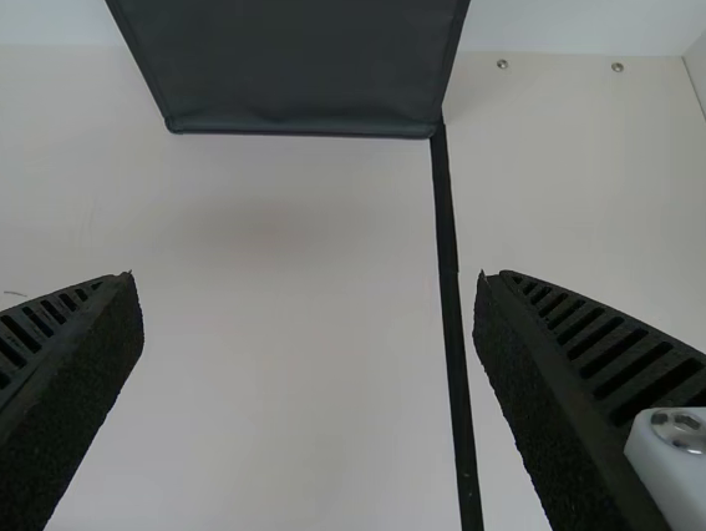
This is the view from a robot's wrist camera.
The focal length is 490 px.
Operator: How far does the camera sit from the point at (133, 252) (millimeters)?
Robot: I'd say 469 mm.
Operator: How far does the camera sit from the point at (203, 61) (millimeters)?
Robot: I'd say 444 mm.
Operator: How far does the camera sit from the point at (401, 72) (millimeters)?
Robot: I'd say 459 mm.
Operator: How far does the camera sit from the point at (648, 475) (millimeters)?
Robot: I'd say 62 mm.
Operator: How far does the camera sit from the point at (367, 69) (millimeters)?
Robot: I'd say 453 mm.
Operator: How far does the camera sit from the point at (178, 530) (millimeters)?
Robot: I'd say 378 mm.
